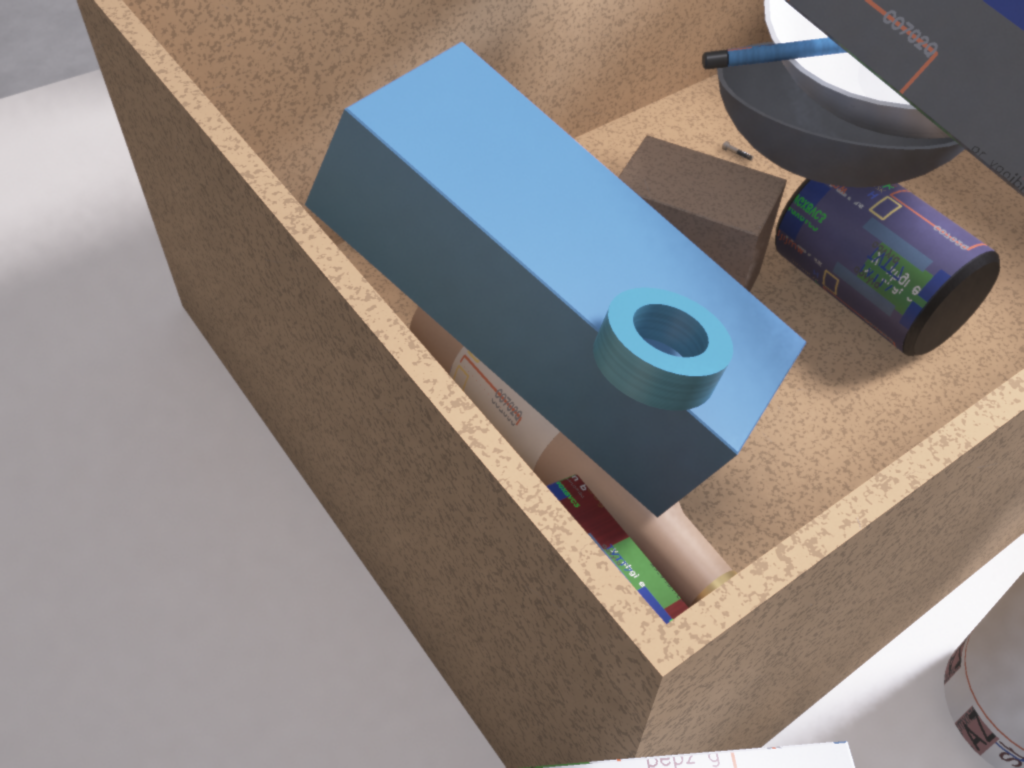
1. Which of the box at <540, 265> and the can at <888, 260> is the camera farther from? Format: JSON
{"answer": "can"}
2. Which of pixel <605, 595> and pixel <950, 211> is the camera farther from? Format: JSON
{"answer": "pixel <950, 211>"}
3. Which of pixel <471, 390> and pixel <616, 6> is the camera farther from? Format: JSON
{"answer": "pixel <616, 6>"}
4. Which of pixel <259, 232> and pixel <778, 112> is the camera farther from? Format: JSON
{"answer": "pixel <778, 112>"}
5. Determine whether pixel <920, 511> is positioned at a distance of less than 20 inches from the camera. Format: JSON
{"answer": true}
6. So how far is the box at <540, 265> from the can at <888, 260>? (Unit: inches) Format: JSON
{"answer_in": 9.4}
